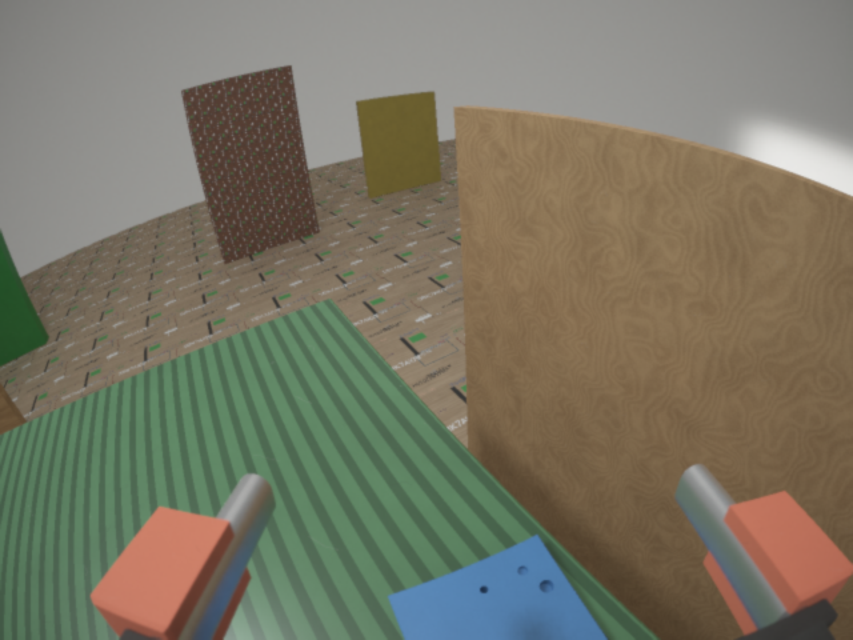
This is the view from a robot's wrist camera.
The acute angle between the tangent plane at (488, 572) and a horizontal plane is 0 deg.
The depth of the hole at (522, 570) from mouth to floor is 0.3 cm.
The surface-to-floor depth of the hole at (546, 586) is 0.6 cm.
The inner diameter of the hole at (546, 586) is 0.7 cm.
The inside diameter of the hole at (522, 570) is 0.5 cm.
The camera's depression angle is 34 deg.
